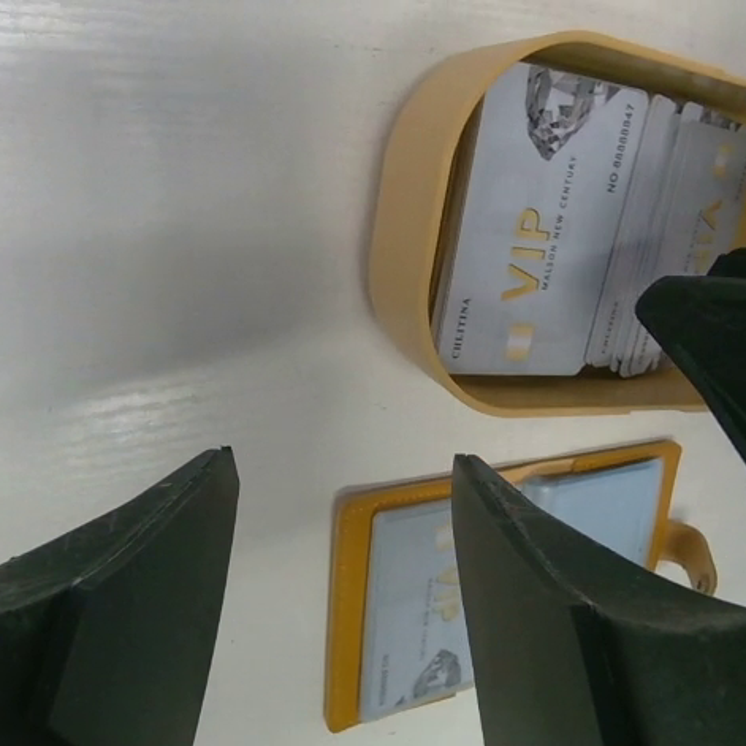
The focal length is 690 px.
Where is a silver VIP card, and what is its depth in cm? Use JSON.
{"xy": [561, 119], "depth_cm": 19.0}
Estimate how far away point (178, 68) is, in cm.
17.3
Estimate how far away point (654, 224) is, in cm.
22.3
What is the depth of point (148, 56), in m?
0.169
